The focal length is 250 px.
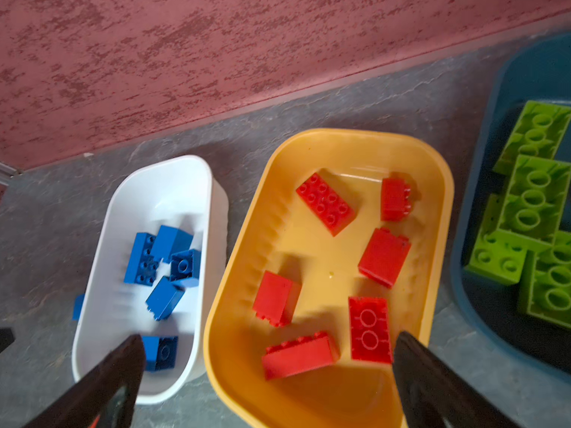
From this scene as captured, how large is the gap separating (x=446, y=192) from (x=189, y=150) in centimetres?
36.0

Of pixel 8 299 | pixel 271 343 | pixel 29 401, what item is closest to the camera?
pixel 271 343

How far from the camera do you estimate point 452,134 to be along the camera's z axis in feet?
0.936

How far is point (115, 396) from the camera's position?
0.078 meters

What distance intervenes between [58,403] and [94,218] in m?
0.465

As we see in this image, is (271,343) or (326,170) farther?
(326,170)

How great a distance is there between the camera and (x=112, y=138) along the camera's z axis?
19.81 inches

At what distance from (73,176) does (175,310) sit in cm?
40.5

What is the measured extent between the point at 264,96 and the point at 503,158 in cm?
30.4

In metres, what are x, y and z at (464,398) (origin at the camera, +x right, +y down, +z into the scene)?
(0.046, 0.044, 0.071)

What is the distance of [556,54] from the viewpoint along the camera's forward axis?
0.743ft

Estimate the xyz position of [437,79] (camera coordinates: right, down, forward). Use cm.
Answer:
(17.9, -15.0, 31.3)

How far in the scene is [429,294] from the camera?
7.24 inches

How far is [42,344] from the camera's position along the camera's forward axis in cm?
36.3

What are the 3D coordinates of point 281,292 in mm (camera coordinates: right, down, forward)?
(-5, 70, 247)

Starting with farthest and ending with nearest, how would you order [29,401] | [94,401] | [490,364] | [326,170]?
[29,401]
[326,170]
[490,364]
[94,401]

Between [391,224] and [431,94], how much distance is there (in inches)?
6.32

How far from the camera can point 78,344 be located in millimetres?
262

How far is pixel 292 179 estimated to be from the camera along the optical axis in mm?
298

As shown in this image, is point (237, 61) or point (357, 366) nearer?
point (357, 366)

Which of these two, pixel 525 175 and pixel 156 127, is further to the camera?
pixel 156 127

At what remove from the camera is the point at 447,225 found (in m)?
0.195

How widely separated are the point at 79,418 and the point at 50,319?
18.14 inches
